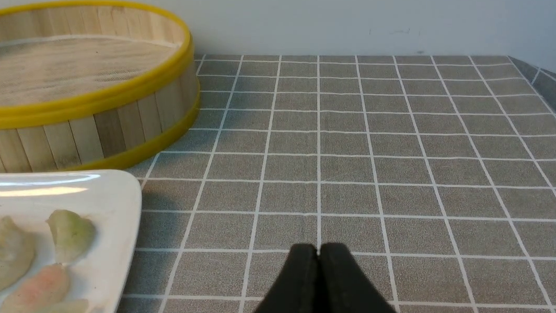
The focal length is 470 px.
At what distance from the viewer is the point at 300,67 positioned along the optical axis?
557 mm

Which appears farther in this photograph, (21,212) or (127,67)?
(127,67)

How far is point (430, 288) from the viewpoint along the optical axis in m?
0.293

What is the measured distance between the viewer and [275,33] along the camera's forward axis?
57.2 cm

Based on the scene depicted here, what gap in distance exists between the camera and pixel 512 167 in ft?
1.299

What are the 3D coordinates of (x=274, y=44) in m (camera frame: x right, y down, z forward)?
(-0.004, -0.138, 0.581)

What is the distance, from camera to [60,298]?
0.286 metres

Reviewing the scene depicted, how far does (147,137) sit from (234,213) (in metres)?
0.109

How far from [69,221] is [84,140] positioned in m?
0.074

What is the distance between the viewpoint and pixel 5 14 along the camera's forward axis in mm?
506

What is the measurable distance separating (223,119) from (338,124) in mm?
112

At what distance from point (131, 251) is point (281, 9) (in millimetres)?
359

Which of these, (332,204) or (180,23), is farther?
(180,23)

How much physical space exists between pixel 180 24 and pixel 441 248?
31.8 cm

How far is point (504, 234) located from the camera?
0.331m

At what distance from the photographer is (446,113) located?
47.0 cm

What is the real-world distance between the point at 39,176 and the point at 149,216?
0.087 metres

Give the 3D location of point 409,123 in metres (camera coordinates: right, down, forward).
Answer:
(0.127, -0.032, 0.453)

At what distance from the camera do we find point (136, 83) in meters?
0.375

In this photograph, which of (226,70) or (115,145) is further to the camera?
(226,70)

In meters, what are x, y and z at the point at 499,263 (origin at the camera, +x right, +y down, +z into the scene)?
(0.049, 0.023, 0.103)
